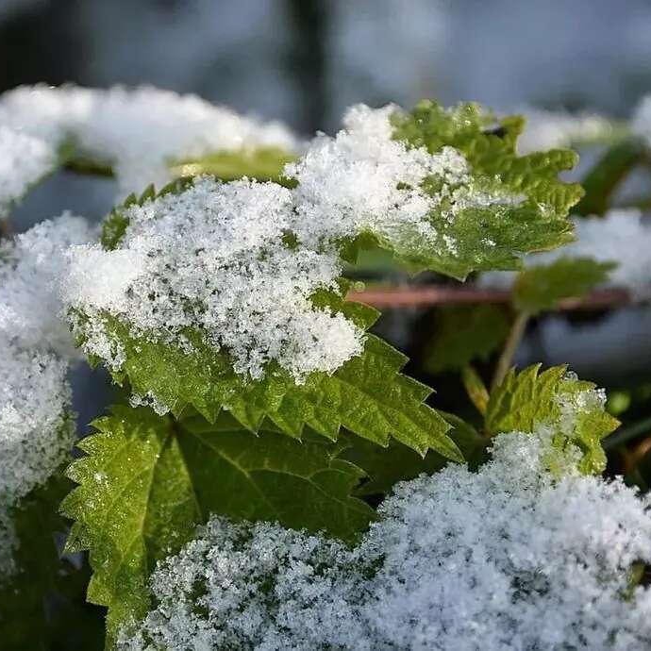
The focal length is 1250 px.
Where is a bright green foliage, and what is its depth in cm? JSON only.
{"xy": [288, 401], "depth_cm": 16.7}
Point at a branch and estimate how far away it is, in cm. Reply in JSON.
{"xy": [476, 296], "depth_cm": 21.6}
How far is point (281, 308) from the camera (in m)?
0.170
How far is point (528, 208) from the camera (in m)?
0.181
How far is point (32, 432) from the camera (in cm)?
17.6
